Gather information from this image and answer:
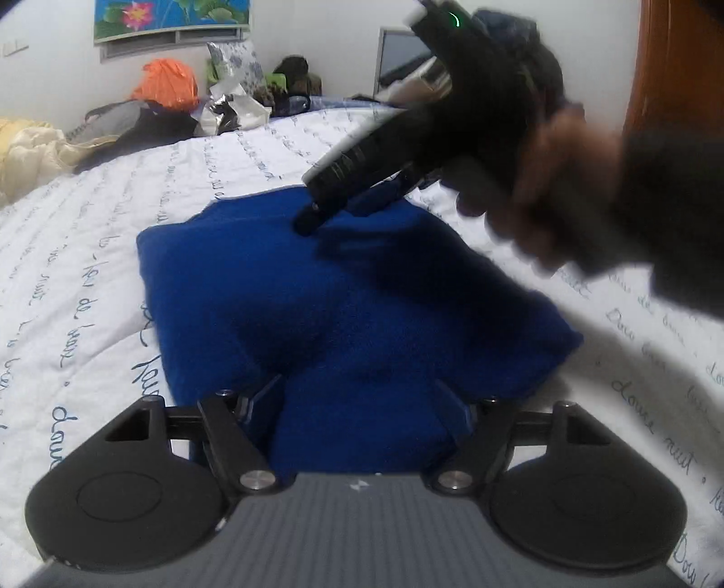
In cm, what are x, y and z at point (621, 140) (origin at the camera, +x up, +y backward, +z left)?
(7.2, -10.1, -11.8)

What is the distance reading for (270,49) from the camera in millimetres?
2115

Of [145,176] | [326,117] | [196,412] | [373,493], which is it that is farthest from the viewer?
[326,117]

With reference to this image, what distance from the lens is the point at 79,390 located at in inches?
5.49

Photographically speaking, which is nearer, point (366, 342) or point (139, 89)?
point (366, 342)

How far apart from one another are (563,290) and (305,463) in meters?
0.24

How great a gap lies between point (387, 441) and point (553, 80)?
6.465 ft

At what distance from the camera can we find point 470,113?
12.2cm

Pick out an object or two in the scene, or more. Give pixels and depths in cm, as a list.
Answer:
- bed (90, 253): 24.3 cm

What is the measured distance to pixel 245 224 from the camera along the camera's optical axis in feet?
0.69

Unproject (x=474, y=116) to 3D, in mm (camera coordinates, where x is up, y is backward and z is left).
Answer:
(80, -122, -50)

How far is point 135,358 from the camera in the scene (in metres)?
0.16

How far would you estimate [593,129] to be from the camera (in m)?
0.11

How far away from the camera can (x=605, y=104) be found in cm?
132.3

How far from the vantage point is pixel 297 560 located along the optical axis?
39 mm

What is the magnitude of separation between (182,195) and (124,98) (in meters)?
2.02

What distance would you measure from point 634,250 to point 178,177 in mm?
486

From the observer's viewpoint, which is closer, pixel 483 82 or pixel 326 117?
pixel 483 82
